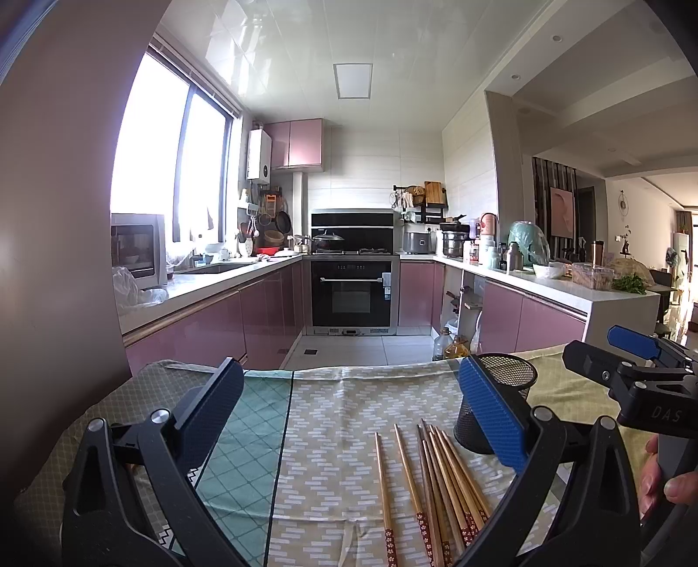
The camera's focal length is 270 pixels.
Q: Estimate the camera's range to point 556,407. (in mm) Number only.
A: 284
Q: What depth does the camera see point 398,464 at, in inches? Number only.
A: 9.5
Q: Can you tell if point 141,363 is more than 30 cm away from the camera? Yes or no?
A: yes
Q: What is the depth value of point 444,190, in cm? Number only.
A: 281.5
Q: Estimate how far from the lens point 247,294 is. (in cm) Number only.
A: 121.7
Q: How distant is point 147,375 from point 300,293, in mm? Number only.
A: 2115
